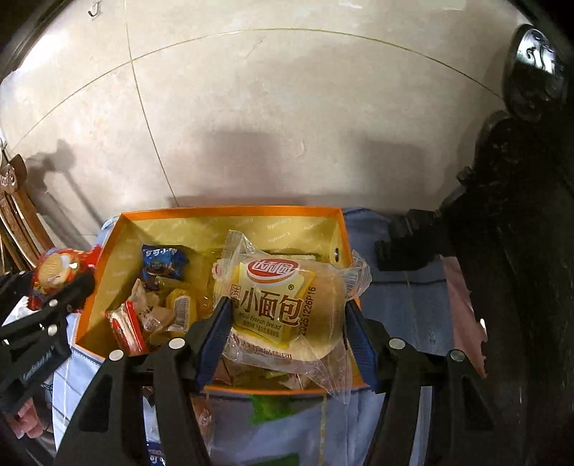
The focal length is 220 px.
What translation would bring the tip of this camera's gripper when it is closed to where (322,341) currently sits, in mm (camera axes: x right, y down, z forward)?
(16, 12, -27)

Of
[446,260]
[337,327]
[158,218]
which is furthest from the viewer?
[446,260]

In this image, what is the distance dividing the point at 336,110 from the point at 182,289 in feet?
0.975

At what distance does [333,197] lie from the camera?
1.151 feet

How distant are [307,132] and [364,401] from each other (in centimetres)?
36.2

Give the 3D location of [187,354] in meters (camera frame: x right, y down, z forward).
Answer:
(-0.038, 0.042, 0.070)

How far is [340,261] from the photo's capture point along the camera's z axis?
0.861ft

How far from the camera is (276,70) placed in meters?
0.193

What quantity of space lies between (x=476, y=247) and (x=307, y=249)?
290mm

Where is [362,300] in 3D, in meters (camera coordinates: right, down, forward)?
(0.110, 0.084, 0.311)

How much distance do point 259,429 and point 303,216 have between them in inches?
11.40

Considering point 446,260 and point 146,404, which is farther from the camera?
point 446,260

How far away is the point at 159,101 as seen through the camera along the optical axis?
21.3cm

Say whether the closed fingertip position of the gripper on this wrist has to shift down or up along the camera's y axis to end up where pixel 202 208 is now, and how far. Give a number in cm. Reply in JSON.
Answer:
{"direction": "up", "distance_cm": 8.3}

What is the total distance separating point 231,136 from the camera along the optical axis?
0.882 feet

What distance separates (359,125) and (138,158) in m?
0.343

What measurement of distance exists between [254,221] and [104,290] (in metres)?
0.239

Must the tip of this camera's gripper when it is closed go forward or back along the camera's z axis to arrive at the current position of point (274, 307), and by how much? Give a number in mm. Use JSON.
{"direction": "back", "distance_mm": 23}

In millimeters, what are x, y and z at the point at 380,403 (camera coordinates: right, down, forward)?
(123, 215, 221)

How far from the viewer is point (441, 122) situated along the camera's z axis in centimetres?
21.6

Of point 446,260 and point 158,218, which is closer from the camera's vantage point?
point 158,218

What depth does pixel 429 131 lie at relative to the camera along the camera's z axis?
23.3cm

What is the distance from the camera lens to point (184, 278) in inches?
12.20

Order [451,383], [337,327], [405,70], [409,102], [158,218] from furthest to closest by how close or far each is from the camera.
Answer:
[158,218] → [409,102] → [405,70] → [337,327] → [451,383]

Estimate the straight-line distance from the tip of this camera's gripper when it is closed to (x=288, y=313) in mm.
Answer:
25

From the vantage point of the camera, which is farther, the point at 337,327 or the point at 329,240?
the point at 329,240

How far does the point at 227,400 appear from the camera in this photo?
8.90 inches
